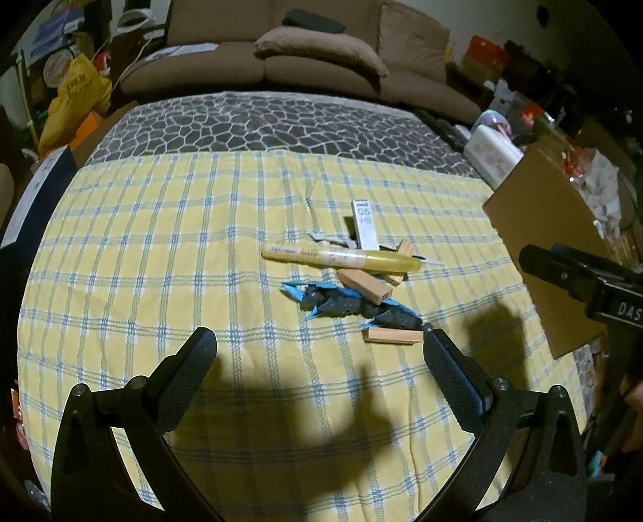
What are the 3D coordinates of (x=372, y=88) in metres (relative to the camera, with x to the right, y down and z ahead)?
(0.221, -0.716, 0.842)

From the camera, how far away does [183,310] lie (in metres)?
0.17

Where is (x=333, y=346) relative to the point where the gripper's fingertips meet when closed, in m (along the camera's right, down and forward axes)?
(0.011, 0.032, 0.054)

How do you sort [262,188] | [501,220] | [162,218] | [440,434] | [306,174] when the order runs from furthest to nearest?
[501,220]
[306,174]
[262,188]
[162,218]
[440,434]

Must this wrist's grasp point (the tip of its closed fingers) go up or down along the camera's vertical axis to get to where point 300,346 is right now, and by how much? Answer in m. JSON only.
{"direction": "down", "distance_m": 0.031}

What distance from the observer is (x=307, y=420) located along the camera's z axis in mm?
147

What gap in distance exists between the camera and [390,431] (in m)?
0.15

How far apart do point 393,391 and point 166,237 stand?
24.2 centimetres

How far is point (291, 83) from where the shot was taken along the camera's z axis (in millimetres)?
779

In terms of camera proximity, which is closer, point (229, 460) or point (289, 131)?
point (229, 460)

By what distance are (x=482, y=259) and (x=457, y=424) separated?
0.22 meters

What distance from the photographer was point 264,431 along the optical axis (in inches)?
5.38

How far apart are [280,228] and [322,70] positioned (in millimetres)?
868

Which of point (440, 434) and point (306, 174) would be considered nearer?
point (440, 434)

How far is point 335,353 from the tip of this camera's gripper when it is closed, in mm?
64

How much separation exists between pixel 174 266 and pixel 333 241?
0.15m

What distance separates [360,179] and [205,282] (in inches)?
9.01

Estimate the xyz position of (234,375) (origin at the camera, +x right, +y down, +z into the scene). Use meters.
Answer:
(-0.060, 0.082, 0.155)

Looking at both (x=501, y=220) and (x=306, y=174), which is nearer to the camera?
(x=306, y=174)

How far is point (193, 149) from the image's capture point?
28.7 cm

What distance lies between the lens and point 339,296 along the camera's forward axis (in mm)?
186

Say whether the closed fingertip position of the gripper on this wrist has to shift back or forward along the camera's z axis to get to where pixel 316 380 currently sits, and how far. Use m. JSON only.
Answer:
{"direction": "forward", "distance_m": 0.035}

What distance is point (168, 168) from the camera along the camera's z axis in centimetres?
25.6

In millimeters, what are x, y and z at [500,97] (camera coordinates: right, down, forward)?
(1453, -1299, 1258)

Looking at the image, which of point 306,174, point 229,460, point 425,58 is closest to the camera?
point 229,460

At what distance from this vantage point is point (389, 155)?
0.38 m

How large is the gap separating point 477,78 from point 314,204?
2184 millimetres
